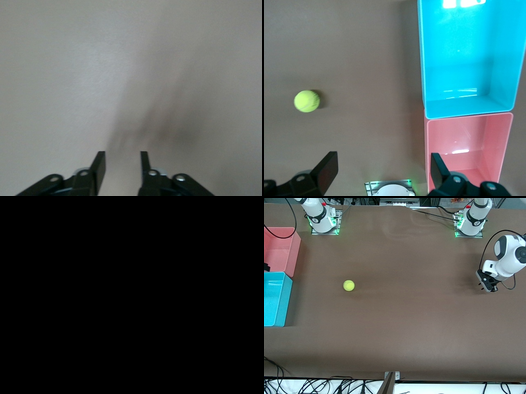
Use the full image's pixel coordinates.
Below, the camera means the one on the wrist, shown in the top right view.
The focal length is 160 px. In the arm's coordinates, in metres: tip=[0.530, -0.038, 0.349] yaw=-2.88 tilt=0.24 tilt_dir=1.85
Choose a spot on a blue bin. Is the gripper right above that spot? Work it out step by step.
Blue bin: pixel (460, 53)
Going straight down, the gripper lands at: (390, 78)
Error right in the image ≈ 0.211 m
Error up in the image ≈ 0.073 m
Image right, in the arm's axes = (cos(yaw), sin(yaw)) = (cos(-2.88), sin(-2.88)) = (-0.966, -0.259)
Image up, in the arm's axes = (-sin(yaw), cos(yaw)) = (0.259, -0.966)
Move = error right × image right + error up × image up = 0.211 × (-0.966, -0.259) + 0.073 × (0.259, -0.966) = (-0.185, -0.125) m
Target = tip + move = (0.530, -0.038) + (-0.185, -0.125) = (0.345, -0.163) m
Distance to move = √((-0.185)² + (-0.125)²) = 0.223 m
Lined up (within 0.02 m)? 0.223 ≥ 0.02, so no
